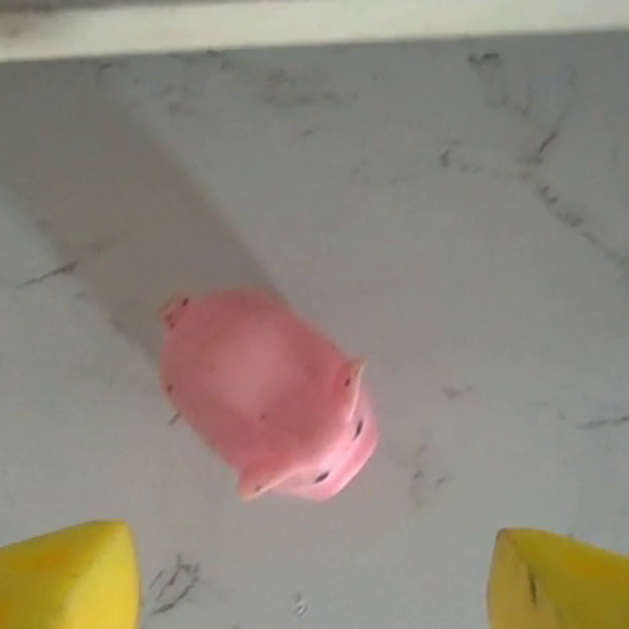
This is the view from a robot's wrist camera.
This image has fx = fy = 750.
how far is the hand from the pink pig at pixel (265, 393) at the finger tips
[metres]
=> 0.048m
